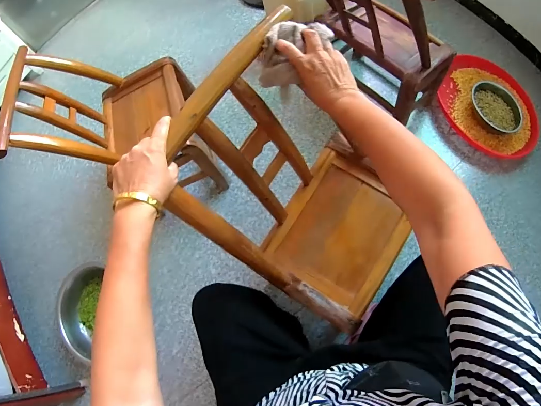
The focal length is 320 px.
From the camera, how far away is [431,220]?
0.280 meters

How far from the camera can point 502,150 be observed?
0.910 metres

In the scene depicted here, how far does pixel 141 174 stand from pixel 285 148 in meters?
0.278

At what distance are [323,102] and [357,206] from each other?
0.285m

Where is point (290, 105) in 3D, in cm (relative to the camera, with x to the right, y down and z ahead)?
(7.1, -34.6, 108.5)

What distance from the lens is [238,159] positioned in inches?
18.75

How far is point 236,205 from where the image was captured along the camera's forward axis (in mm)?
989

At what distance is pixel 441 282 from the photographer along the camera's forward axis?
0.235m

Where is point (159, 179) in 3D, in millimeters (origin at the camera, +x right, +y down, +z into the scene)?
(-128, -29, 349)

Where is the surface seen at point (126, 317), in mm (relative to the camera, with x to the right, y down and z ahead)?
(-135, 106, 262)

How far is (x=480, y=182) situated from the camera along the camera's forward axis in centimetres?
89.4

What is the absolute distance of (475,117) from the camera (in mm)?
944

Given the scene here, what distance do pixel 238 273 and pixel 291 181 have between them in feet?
1.081

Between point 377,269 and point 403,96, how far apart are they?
463 millimetres

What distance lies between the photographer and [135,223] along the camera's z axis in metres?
0.313

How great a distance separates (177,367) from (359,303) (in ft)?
2.043

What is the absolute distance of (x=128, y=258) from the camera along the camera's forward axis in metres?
0.295

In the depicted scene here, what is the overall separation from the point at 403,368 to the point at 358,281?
0.699 feet
